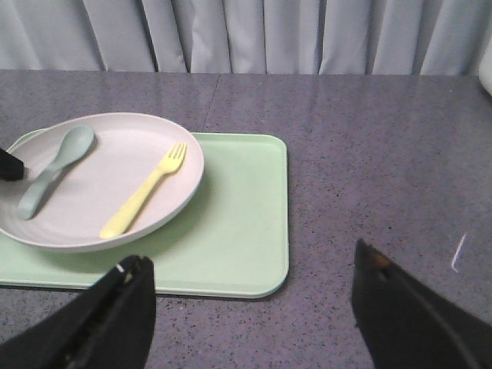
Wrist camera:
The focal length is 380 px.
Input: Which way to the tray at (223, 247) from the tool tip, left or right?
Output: left
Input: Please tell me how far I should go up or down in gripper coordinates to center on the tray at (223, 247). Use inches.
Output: down: 5.2
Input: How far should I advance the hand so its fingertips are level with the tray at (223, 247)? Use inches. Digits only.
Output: 9.3
